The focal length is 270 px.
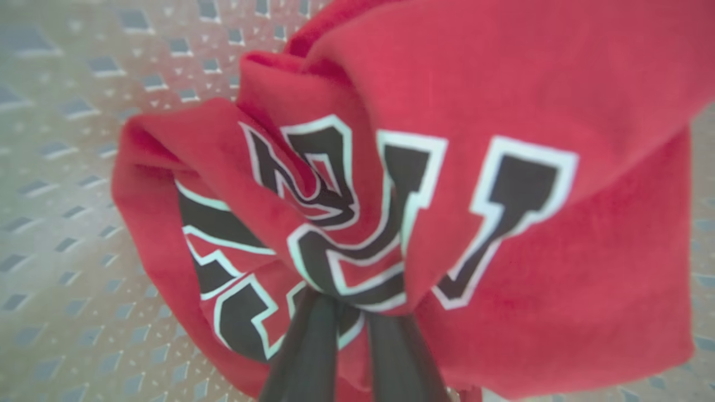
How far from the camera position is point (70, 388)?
0.346 feet

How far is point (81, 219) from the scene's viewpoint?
0.357 ft

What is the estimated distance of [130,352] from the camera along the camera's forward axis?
0.437 feet

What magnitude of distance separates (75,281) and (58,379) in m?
0.040

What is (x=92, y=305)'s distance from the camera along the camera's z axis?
126 millimetres

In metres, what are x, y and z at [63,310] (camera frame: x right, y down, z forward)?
(-0.130, 0.051, 0.116)

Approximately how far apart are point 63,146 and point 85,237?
0.053m

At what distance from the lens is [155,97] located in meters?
0.101

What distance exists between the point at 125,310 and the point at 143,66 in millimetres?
122

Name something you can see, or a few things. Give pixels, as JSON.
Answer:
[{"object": "clothing", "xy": [503, 83]}]

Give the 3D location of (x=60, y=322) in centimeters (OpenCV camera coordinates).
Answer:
(-13.0, 5.6, 11.3)

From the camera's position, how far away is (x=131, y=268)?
0.138m

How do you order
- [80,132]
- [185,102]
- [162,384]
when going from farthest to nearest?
[162,384]
[185,102]
[80,132]

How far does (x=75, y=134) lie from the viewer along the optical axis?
0.276 feet

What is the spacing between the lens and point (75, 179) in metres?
0.096

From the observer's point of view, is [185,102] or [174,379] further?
[174,379]

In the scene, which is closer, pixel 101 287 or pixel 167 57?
pixel 167 57
